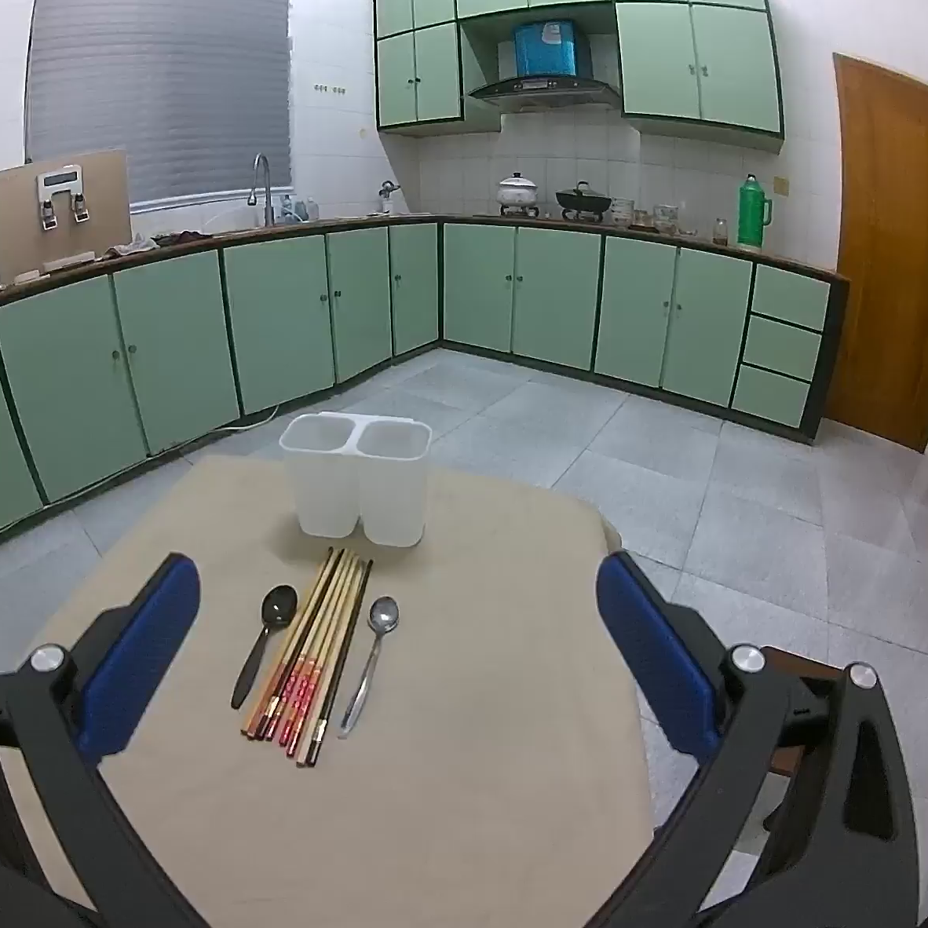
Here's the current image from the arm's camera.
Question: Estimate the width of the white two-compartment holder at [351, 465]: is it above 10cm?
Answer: yes

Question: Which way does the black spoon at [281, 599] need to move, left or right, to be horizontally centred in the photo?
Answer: right

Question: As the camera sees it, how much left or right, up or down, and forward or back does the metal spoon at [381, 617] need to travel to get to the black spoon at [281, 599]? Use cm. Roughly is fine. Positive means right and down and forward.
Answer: [-10, -1, 1]

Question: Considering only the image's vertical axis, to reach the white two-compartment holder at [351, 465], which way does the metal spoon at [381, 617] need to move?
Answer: up

